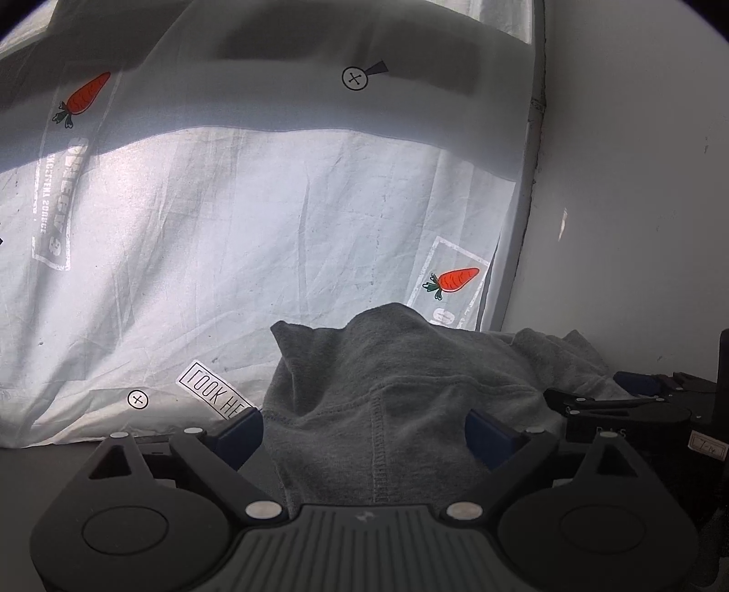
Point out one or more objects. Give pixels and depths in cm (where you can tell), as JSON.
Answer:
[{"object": "crumpled grey cotton garment", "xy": [392, 392]}, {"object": "white carrot-printed sheet", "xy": [255, 219], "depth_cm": 30.4}]

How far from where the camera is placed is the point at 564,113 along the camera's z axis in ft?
1.082

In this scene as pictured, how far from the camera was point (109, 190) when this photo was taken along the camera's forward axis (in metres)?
0.230

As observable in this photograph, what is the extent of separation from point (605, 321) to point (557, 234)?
135mm

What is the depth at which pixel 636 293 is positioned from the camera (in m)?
0.284

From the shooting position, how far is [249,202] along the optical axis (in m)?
0.292

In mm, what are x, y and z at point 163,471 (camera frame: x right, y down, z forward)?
(-57, 40, 79)

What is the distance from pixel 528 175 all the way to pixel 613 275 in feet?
0.536

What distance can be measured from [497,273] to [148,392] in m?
0.463

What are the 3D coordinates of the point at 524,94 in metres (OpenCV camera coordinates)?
(0.194, -0.287, 0.303)

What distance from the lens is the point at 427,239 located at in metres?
0.369

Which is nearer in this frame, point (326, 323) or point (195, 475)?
point (195, 475)

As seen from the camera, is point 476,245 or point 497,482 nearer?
point 497,482

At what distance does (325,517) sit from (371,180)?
322mm

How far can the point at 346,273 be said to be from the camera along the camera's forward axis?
1.219 ft

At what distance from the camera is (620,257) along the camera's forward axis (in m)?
0.300

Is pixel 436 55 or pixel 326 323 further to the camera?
pixel 326 323

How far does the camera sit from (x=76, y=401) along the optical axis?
12.12 inches
